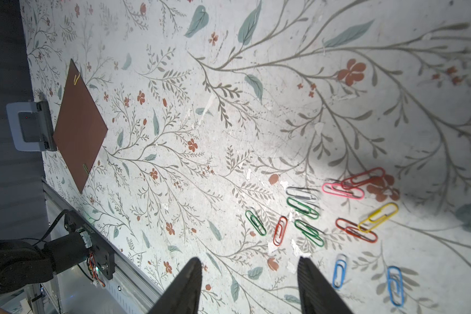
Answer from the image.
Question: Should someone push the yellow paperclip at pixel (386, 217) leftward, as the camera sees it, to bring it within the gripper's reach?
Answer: yes

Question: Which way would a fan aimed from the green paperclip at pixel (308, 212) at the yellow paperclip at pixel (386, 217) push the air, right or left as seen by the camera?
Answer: right

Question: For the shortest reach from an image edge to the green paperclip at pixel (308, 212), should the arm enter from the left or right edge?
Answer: right

